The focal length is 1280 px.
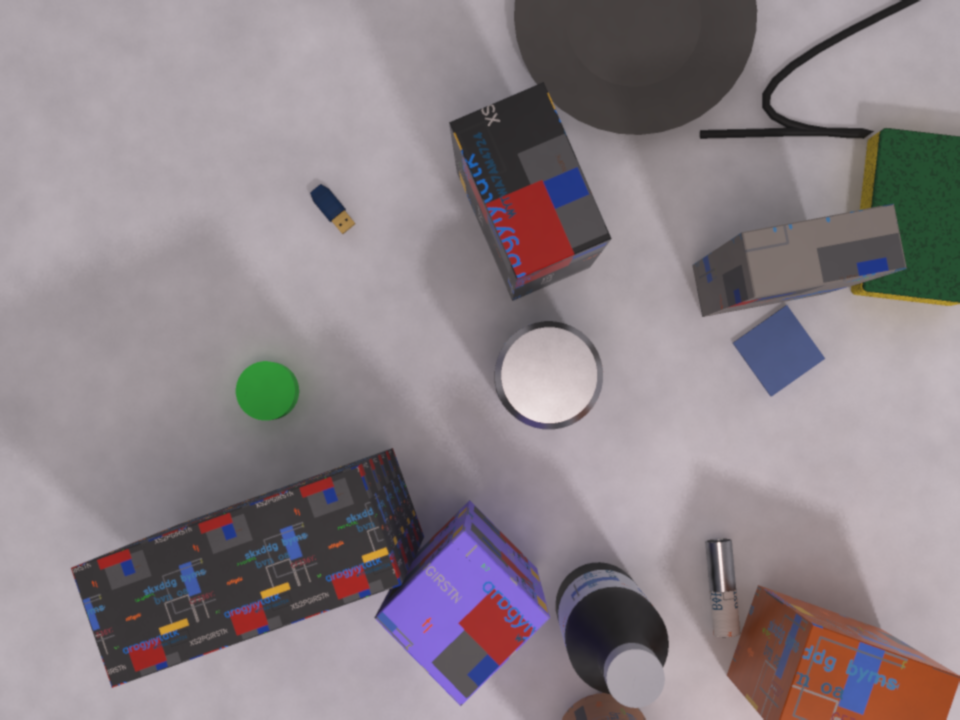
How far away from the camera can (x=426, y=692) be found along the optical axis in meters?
0.888

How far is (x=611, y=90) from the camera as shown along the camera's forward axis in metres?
0.892

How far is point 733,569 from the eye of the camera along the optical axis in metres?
0.874

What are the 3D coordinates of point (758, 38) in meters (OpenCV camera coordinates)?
(0.196, -0.226, 0.899)

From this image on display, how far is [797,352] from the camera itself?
0.887 meters

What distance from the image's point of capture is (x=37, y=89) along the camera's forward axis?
90.3cm

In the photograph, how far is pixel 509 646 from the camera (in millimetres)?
689

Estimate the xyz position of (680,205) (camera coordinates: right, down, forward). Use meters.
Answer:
(0.141, -0.108, 0.896)

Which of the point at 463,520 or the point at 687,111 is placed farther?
the point at 687,111

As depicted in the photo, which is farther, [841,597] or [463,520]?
[841,597]

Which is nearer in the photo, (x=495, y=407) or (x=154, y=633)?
(x=154, y=633)

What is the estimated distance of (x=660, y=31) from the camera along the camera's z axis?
89.6 cm

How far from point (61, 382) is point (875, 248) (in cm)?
55.2

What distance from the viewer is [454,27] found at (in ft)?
2.957

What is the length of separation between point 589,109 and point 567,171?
0.169 meters

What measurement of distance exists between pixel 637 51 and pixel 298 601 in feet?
1.515

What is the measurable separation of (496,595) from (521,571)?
84 mm

